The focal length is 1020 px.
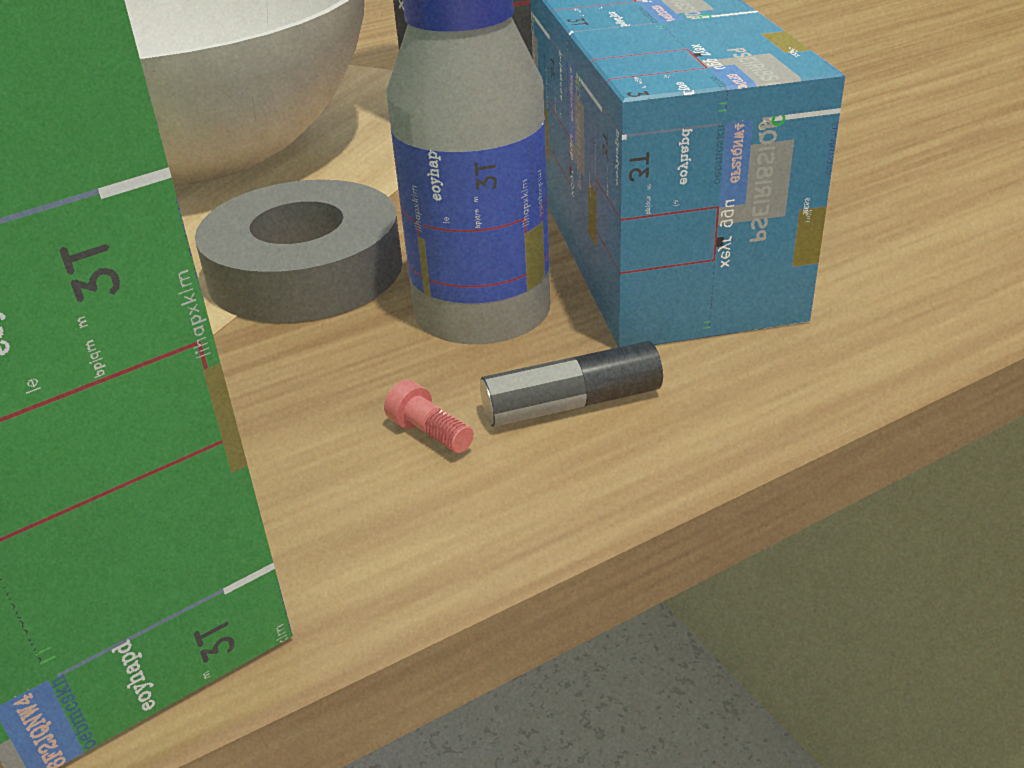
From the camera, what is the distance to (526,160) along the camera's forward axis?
28.9 cm

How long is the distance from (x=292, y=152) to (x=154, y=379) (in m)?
0.293

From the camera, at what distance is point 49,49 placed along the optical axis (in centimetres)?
14.1

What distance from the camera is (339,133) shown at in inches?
18.21

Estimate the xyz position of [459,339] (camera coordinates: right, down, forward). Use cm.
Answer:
(-1.6, -1.4, 31.7)

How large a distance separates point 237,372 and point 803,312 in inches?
6.90

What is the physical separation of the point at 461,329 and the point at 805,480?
112 mm

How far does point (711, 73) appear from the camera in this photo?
27.6cm

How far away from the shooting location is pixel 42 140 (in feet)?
0.480

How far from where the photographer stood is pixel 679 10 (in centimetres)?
32.4

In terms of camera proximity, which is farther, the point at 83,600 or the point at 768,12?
the point at 768,12

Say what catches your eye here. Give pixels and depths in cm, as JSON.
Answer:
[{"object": "battery", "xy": [571, 383], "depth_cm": 27.9}]

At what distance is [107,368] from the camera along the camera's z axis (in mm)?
168

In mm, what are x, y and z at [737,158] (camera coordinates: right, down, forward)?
(62, -62, 280)

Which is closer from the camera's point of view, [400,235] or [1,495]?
[1,495]

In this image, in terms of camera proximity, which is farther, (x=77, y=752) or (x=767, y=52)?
(x=767, y=52)

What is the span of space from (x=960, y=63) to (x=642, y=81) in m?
0.300

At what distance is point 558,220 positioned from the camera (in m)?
0.374
